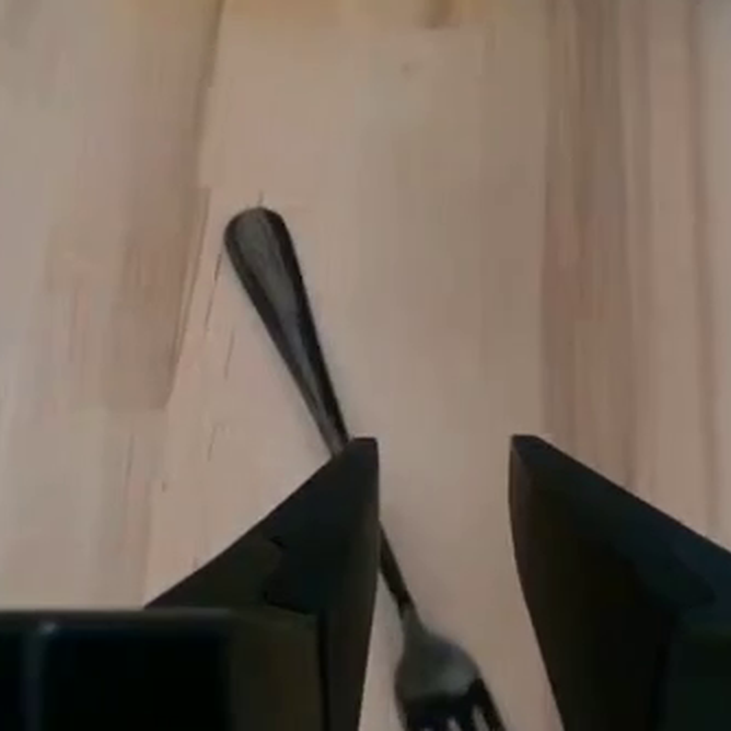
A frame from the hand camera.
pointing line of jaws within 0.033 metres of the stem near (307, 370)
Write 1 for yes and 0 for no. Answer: 0
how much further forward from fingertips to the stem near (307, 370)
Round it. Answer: approx. 0.10 metres
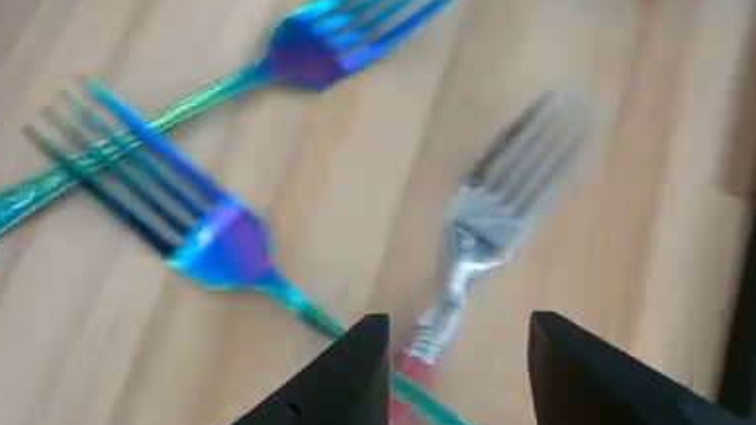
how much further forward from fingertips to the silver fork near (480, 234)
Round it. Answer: approx. 0.10 metres
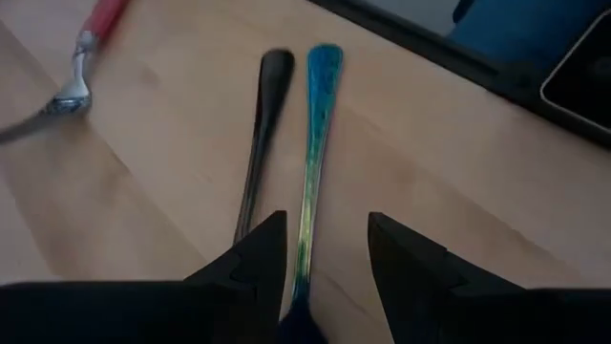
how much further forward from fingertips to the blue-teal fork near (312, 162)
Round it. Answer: approx. 0.04 metres
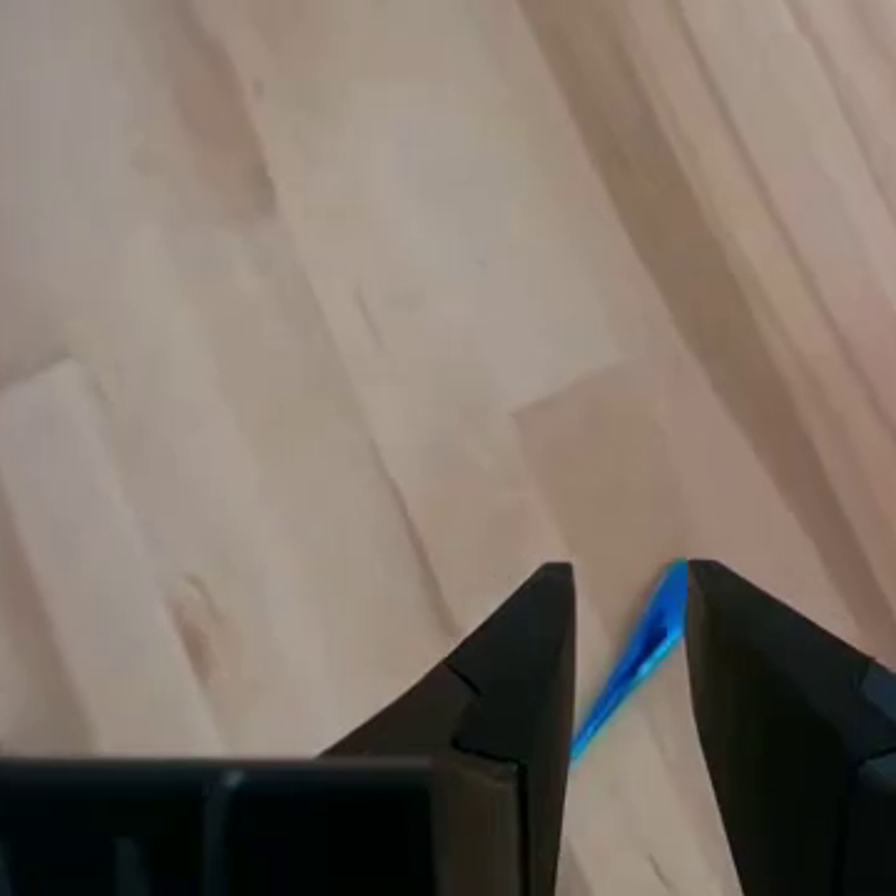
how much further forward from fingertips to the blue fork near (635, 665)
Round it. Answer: approx. 0.13 metres
